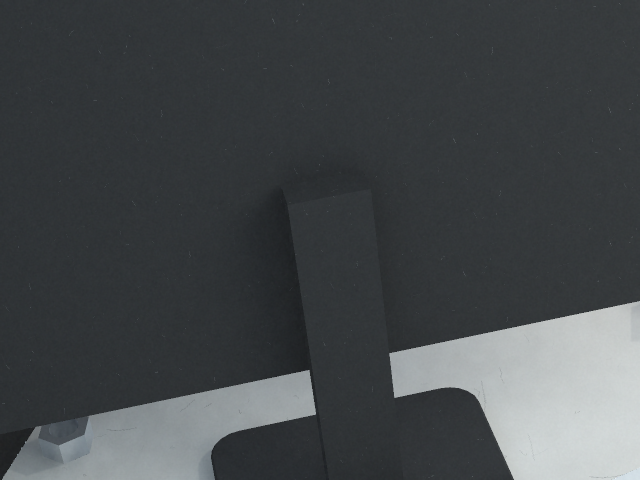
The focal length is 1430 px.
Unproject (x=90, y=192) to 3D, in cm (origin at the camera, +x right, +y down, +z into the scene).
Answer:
(-14.7, -3.0, 91.5)

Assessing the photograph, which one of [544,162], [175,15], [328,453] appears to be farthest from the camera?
[328,453]

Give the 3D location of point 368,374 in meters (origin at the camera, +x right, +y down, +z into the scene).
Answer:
(0.034, 0.094, 1.001)

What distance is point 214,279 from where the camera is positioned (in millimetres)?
967

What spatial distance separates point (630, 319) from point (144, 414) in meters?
0.424

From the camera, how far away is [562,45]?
92.2cm

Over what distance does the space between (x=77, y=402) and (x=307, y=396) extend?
252mm

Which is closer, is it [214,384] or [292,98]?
[292,98]

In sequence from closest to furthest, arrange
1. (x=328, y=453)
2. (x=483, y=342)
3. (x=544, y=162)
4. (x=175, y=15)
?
(x=175, y=15)
(x=544, y=162)
(x=328, y=453)
(x=483, y=342)

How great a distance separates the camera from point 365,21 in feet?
2.913

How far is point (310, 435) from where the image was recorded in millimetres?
1137

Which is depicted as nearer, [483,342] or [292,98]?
[292,98]

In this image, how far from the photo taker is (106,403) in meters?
1.005

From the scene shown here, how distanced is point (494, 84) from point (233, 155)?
6.92 inches

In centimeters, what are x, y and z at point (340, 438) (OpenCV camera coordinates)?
(1.5, 14.3, 102.7)

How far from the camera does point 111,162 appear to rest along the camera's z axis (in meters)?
0.907

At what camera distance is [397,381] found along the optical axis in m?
1.197

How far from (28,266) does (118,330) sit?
80 millimetres

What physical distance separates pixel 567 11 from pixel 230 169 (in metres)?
0.239

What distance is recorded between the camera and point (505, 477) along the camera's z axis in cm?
107.2

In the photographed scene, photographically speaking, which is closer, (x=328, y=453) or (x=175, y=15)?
(x=175, y=15)

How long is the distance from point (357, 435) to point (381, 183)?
19.5 cm

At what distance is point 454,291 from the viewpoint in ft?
3.313
